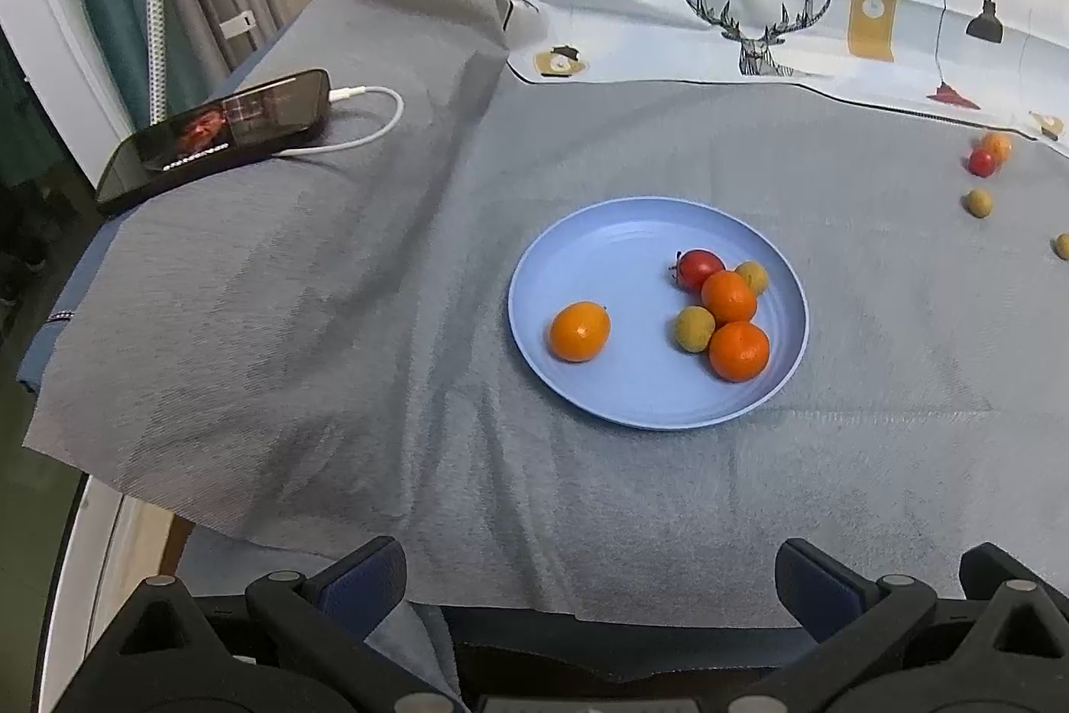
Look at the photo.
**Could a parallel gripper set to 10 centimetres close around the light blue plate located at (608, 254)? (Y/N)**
N.

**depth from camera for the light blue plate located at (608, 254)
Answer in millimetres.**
392 millimetres.

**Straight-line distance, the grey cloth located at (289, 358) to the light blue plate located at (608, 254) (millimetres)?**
230 millimetres.

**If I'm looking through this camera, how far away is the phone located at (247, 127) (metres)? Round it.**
0.25 metres.

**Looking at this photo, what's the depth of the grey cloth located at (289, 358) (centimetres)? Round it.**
24 centimetres.

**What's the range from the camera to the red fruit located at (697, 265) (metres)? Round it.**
0.36 metres.

